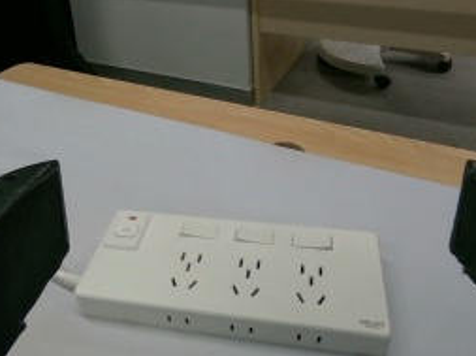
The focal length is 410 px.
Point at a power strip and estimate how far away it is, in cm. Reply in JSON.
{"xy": [243, 279], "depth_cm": 28.6}
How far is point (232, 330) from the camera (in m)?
0.271
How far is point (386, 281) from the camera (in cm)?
30.4
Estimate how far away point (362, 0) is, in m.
1.355
